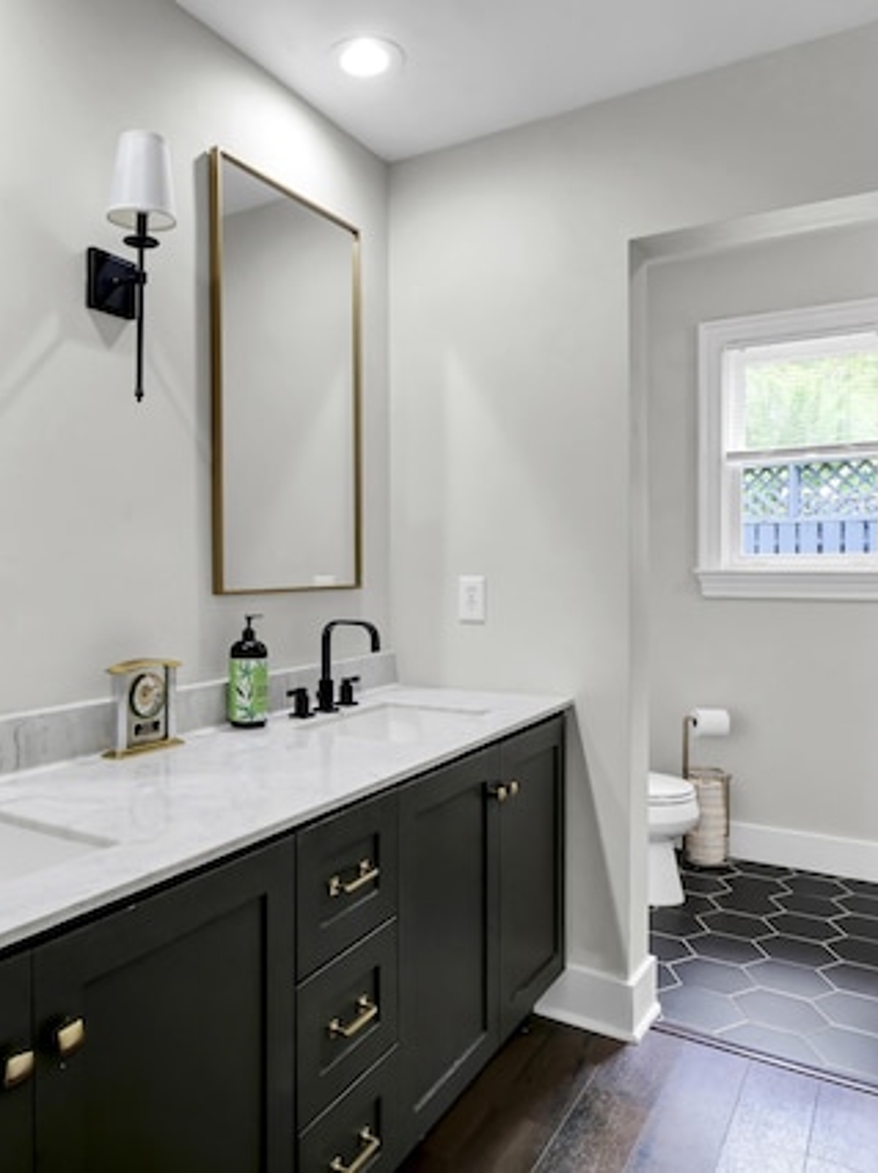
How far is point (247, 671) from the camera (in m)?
2.049
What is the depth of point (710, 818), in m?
3.531
